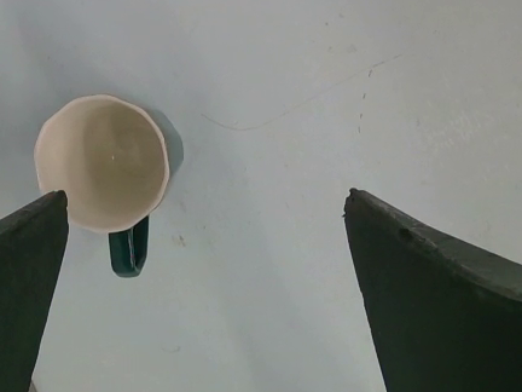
Centering the tool tip on the cream mug near <102, 150> calls for a sideways translation of 8.3 cm left.
Ignoring sideways offset, the cream mug near <102, 150> is ahead of the fingertips along the approach axis by 14.9 cm.
